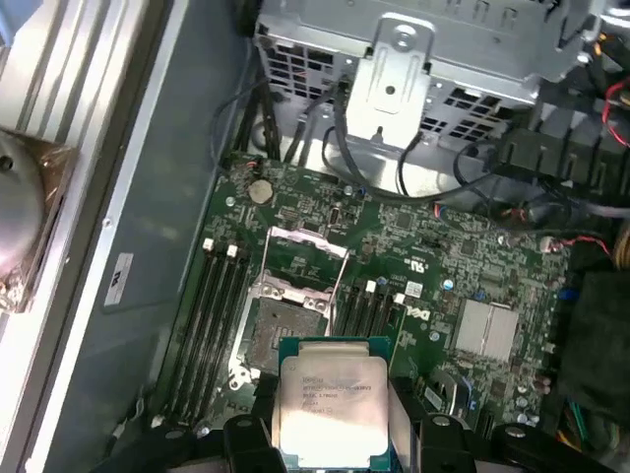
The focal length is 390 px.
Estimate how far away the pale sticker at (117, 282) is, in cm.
22.1
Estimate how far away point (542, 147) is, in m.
0.256
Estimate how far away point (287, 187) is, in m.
0.334
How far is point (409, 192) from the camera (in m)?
0.344
